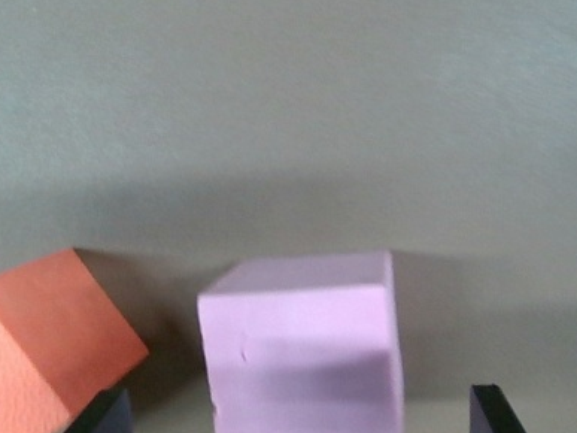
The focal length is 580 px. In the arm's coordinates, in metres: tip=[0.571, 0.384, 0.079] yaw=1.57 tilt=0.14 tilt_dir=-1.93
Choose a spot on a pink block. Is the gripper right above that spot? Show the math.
Pink block: at (303, 369)
Going straight down, the gripper lands at: (317, 360)
Gap right in the image: about -0.005 m
Gap up in the image: about -0.003 m
Image right, in the arm's axes = (cos(yaw), sin(yaw)) = (cos(1.57), sin(1.57)) = (0.001, 1.000)
Image up, in the arm's axes = (-sin(yaw), cos(yaw)) = (-1.000, 0.001)
Move = gap right * image right + gap up * image up = -0.005 * (0.001, 1.000) + (-0.003) * (-1.000, 0.001) = (0.003, -0.005) m
New position = tip + move = (0.571, 0.384) + (0.003, -0.005) = (0.574, 0.379) m
Distance to move = sqrt(0.003^2 + (-0.005)^2) = 0.006 m
Lined up (within 0.02 m)? 0.006 < 0.02, so yes
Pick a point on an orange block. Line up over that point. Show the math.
Orange block: at (3, 378)
Going straight down, the gripper lands at: (317, 360)
Gap right in the image: about -0.108 m
Gap up in the image: about -0.008 m
Image right, in the arm's axes = (cos(yaw), sin(yaw)) = (cos(1.57), sin(1.57)) = (0.001, 1.000)
Image up, in the arm's axes = (-sin(yaw), cos(yaw)) = (-1.000, 0.001)
Move = gap right * image right + gap up * image up = -0.108 * (0.001, 1.000) + (-0.008) * (-1.000, 0.001) = (0.008, -0.108) m
New position = tip + move = (0.571, 0.384) + (0.008, -0.108) = (0.579, 0.276) m
Distance to move = sqrt(0.008^2 + (-0.108)^2) = 0.108 m
Lined up before the move (within 0.02 m)? 0.108 >= 0.02, so no
